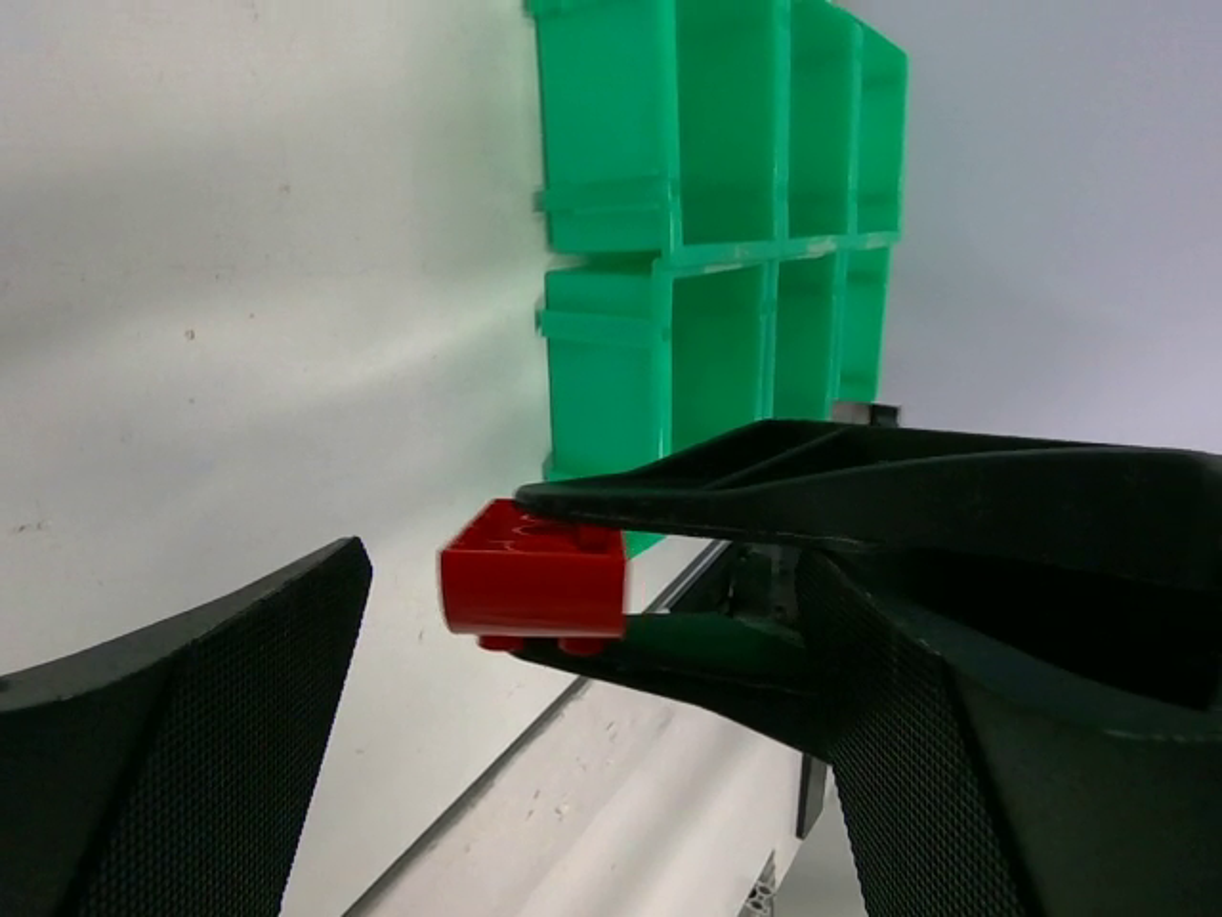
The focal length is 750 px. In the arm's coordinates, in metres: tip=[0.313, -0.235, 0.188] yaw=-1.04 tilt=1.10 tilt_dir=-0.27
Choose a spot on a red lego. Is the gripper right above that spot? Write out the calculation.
Red lego: at (535, 574)
Spot straight below the gripper: (162, 446)
Error right in the picture ≈ -0.021 m (measured in the arm's xy plane; from this camera angle, the point appears right of the landing spot)
Error up in the picture ≈ 0.003 m
Picture right, in the arm's axes = (cos(yaw), sin(yaw)) = (cos(-1.04), sin(-1.04)) = (0.506, -0.862)
Picture up, in the arm's axes = (-sin(yaw), cos(yaw)) = (0.862, 0.506)
Move = error right * picture right + error up * picture up = -0.021 * (0.506, -0.862) + 0.003 * (0.862, 0.506) = (-0.008, 0.020) m
Goal = tip + move = (0.313, -0.235) + (-0.008, 0.020) = (0.305, -0.215) m
Length of the move = sqrt((-0.008)^2 + 0.020^2) = 0.022 m
Lined up (within 0.02 m)? 0.022 >= 0.02, so no
